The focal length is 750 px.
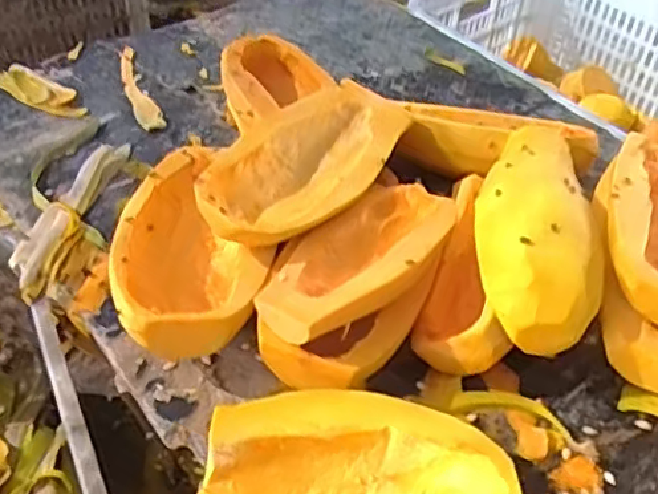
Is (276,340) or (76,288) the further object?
(76,288)

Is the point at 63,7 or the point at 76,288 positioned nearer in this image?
the point at 76,288

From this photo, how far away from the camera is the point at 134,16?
135.9cm

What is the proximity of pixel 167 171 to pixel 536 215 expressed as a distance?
13.15 inches

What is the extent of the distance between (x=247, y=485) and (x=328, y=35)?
0.685m

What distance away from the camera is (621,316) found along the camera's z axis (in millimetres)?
580

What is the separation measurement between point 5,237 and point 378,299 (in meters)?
0.401

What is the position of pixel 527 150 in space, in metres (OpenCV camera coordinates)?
(0.174, -0.084, 0.652)

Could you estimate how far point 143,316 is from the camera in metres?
0.547

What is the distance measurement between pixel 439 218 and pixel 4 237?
432 mm

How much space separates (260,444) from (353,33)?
66.8 centimetres

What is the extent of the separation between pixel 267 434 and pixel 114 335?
203 mm

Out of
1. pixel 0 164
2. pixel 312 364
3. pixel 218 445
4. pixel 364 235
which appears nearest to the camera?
pixel 218 445

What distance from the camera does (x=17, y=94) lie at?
0.890 m

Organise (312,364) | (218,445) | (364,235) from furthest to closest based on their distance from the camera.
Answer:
(364,235) → (312,364) → (218,445)

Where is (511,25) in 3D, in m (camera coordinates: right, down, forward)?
(0.309, -0.374, 1.260)

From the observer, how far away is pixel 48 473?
720 mm

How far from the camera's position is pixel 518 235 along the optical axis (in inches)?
22.05

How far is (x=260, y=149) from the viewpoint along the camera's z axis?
0.648 metres

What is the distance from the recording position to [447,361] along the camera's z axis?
58.8 cm

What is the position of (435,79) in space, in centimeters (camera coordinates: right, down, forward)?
(13.3, -20.9, 92.8)

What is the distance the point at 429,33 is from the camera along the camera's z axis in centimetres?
101.4

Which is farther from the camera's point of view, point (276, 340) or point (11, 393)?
point (11, 393)
